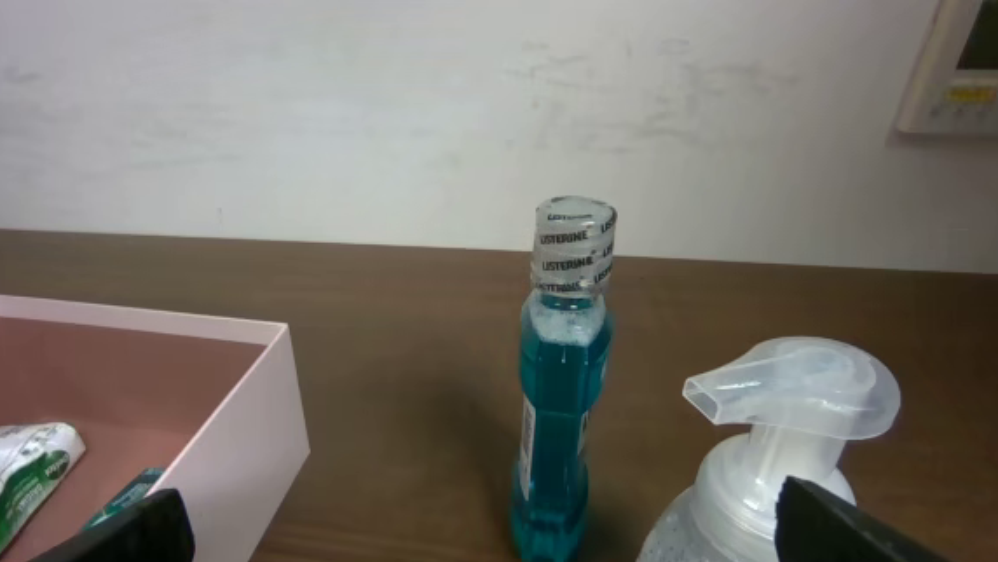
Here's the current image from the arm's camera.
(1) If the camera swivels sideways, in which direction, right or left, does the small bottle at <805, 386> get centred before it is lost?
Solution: right
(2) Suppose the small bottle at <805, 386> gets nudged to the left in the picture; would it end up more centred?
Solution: yes
